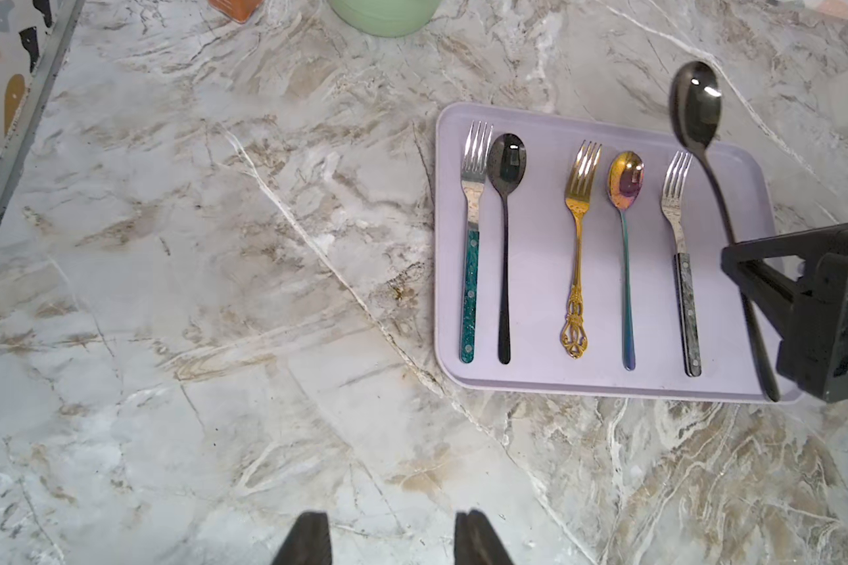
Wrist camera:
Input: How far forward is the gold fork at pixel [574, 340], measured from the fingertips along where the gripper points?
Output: 27.3 centimeters
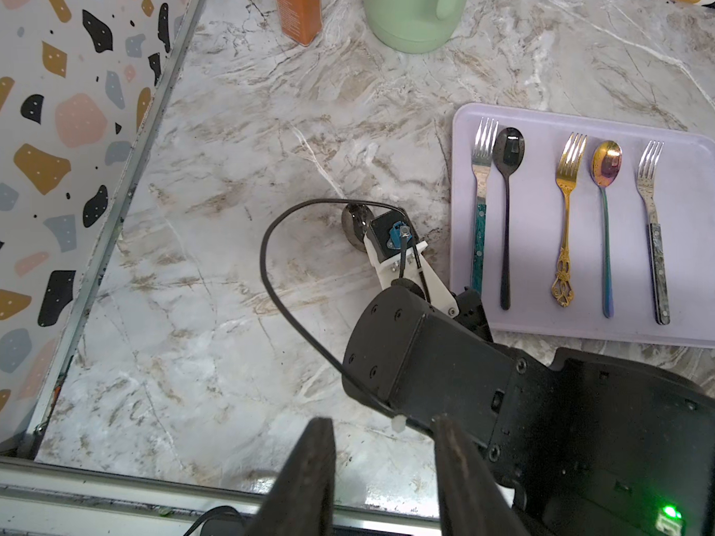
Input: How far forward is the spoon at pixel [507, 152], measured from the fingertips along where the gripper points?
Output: 35.2 centimeters
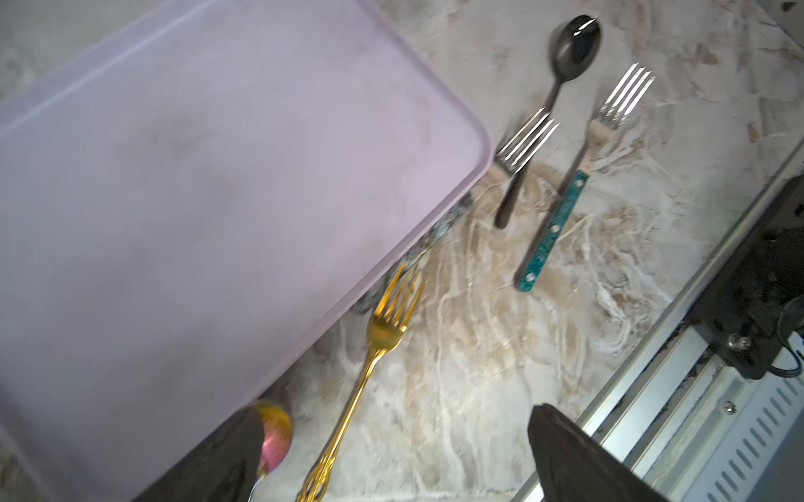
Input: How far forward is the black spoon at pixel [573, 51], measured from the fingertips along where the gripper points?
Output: 24.5 centimeters
